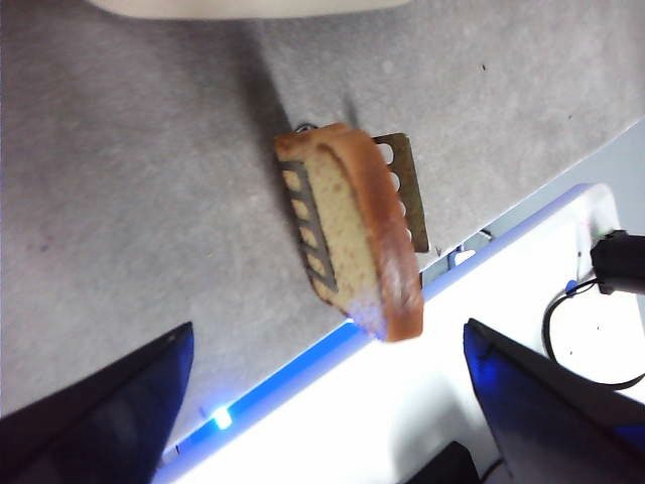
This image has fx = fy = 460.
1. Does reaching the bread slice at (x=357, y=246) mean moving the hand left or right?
Right, as far as I can tell.
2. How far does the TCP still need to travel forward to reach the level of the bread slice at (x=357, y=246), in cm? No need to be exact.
Approximately 9 centimeters.
